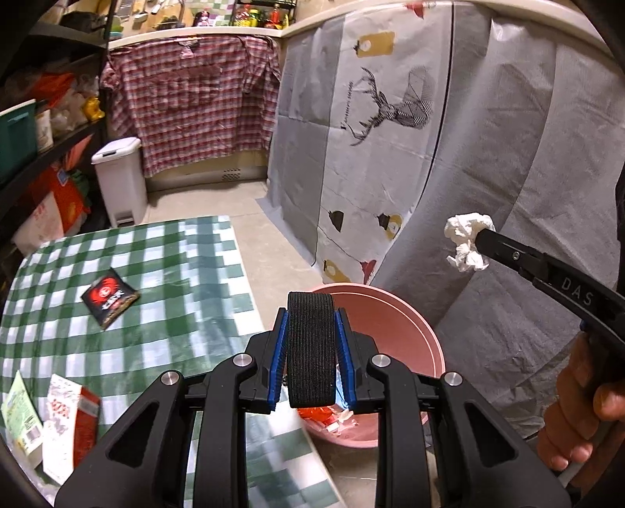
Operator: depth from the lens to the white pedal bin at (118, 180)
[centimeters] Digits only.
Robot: 67.4
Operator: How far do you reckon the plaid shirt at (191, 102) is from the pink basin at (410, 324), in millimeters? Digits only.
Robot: 1127
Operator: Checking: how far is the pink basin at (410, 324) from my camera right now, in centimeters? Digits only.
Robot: 35.7
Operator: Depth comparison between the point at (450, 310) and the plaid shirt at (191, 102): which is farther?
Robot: plaid shirt at (191, 102)
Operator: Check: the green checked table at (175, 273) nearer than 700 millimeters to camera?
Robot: yes
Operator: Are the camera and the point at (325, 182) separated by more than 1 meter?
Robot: no
